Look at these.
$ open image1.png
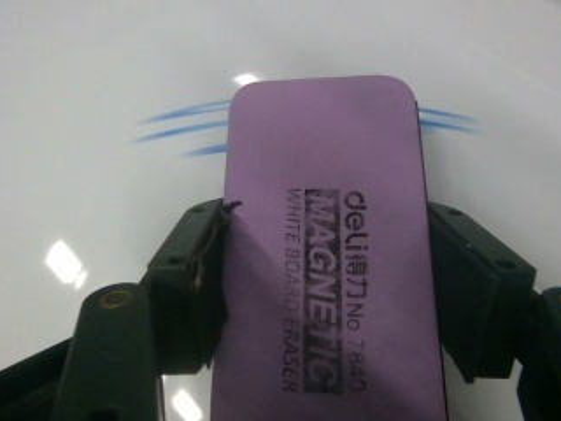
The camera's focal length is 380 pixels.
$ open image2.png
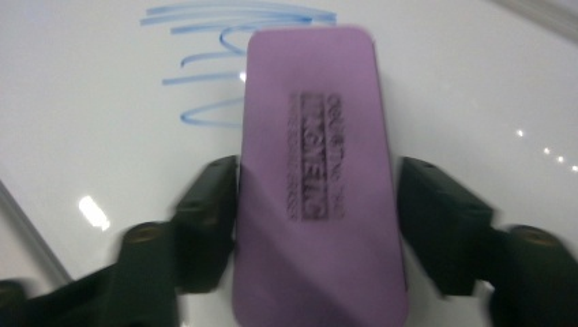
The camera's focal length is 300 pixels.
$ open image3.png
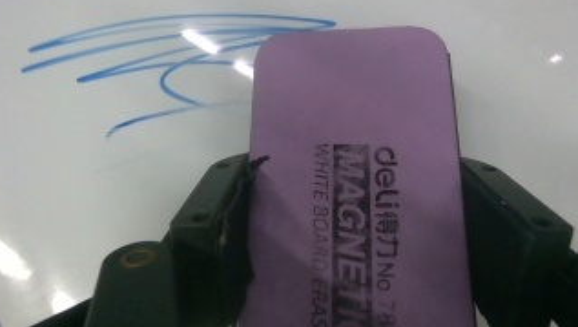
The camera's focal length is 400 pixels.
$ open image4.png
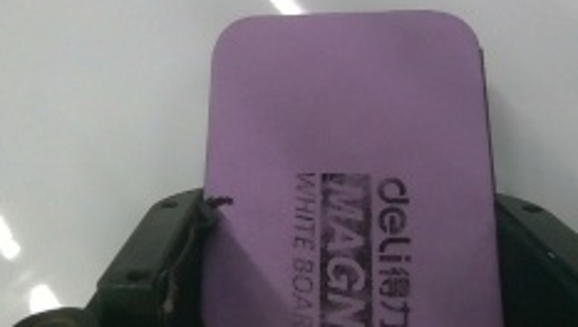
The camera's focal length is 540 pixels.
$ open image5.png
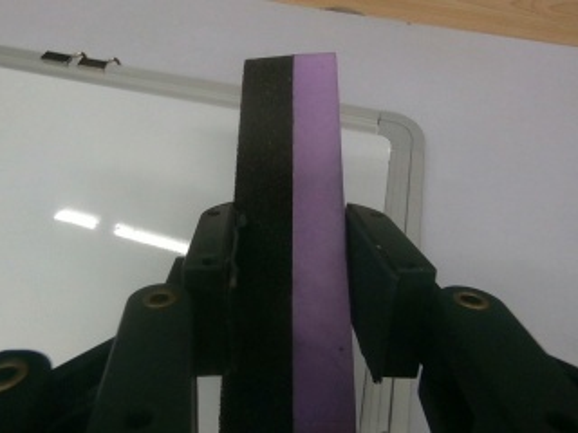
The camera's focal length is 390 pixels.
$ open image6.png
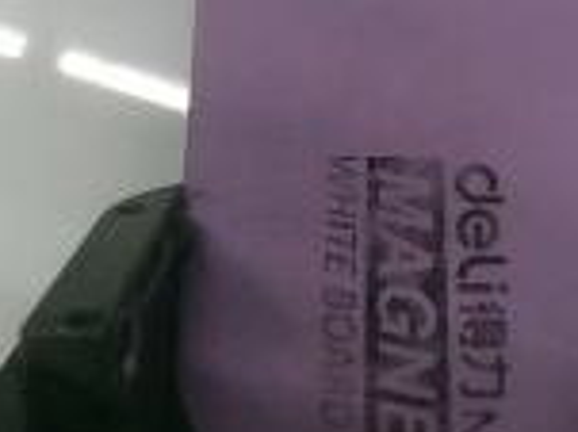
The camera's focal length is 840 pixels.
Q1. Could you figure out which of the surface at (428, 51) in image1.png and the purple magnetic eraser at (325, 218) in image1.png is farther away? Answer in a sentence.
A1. Of the surface at (428, 51) in image1.png and the purple magnetic eraser at (325, 218) in image1.png, the one with the larger depth is the surface at (428, 51) in image1.png.

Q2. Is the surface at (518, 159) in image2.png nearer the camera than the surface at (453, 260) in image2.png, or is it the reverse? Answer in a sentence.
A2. Between the surface at (453, 260) in image2.png and the surface at (518, 159) in image2.png, the nearer to the camera turns out to be the surface at (453, 260) in image2.png.

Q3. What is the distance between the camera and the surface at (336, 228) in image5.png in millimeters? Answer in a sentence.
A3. The surface at (336, 228) in image5.png appears at a camera distance of 95 millimeters.

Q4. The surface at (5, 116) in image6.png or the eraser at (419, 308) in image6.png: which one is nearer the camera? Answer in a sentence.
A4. Comparing the surface at (5, 116) in image6.png and the eraser at (419, 308) in image6.png, the smaller distance from the camera belongs to the eraser at (419, 308) in image6.png.

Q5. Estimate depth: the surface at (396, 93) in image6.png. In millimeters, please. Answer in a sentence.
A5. The z-distance from the camera to the surface at (396, 93) in image6.png is 89 millimeters.

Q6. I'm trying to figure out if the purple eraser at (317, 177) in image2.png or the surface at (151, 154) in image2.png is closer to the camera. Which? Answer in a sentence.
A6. From the camera's viewpoint, the closer of the purple eraser at (317, 177) in image2.png and the surface at (151, 154) in image2.png is the purple eraser at (317, 177) in image2.png.

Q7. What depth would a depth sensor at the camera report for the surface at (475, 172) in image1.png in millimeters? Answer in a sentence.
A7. Measured from the camera, the surface at (475, 172) in image1.png is 122 millimeters away.

